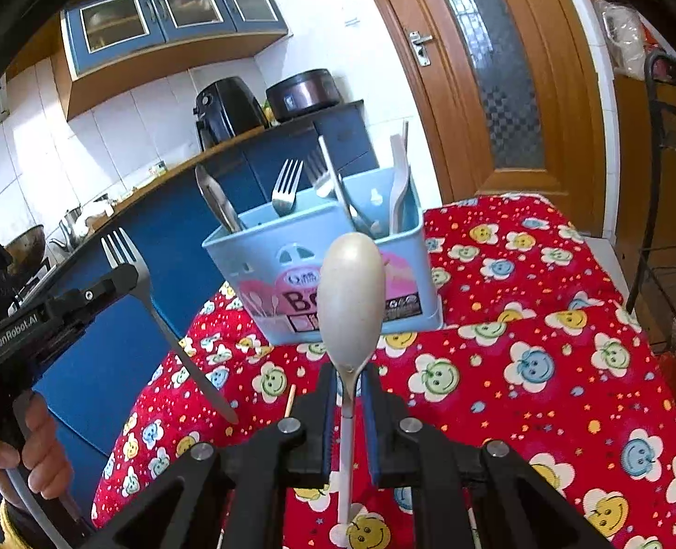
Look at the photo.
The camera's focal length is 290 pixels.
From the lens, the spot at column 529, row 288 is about 23.4 centimeters away.
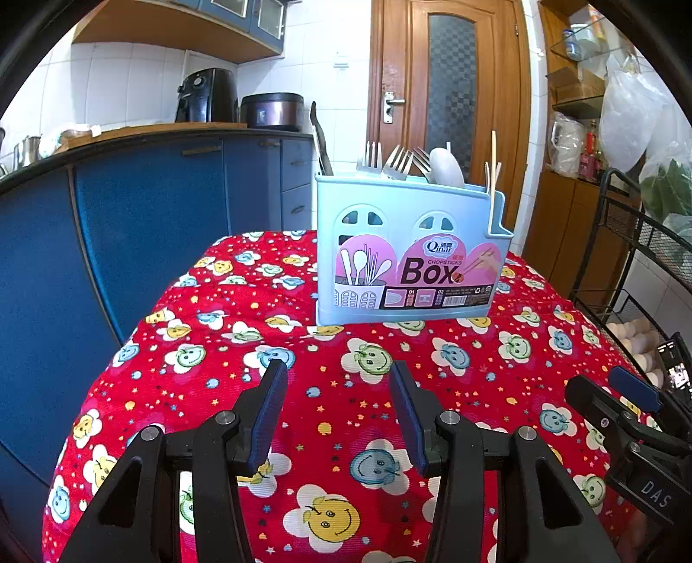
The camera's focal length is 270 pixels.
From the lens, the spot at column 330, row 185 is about 18.7 centimeters away.
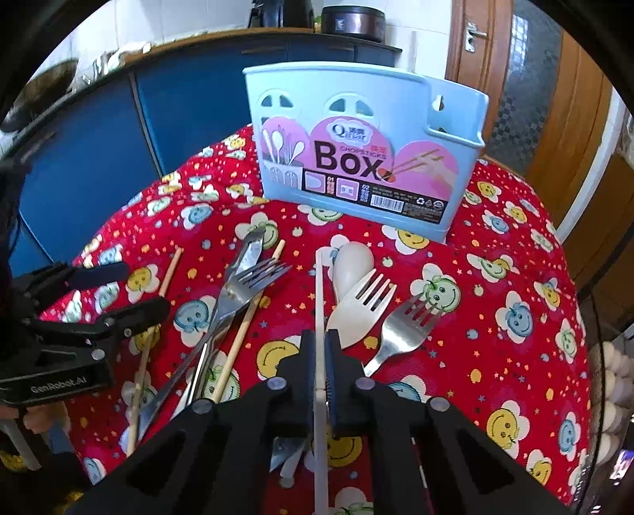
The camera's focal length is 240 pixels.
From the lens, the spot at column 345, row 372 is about 8.5 centimeters away.
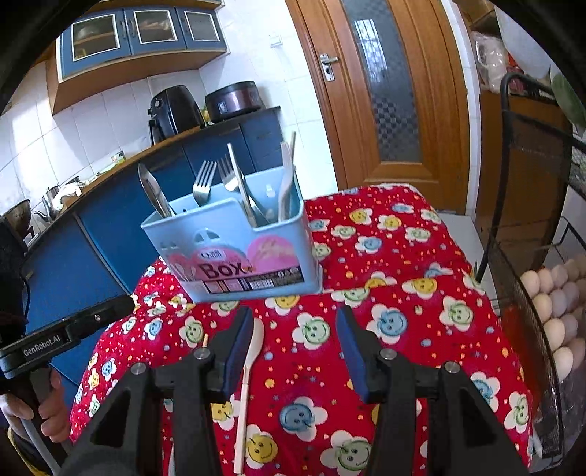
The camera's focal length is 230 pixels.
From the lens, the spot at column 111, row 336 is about 27.1 centimeters away.
